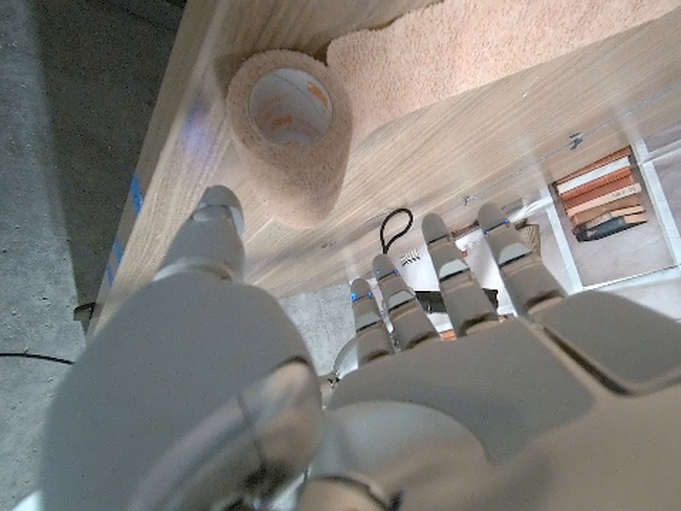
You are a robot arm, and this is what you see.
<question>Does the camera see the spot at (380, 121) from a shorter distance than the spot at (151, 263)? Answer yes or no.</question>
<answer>Yes.</answer>
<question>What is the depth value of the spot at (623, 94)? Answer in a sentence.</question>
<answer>The depth is 304 millimeters.</answer>
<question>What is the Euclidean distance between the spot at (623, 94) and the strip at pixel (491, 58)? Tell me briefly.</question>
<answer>About 241 millimeters.</answer>
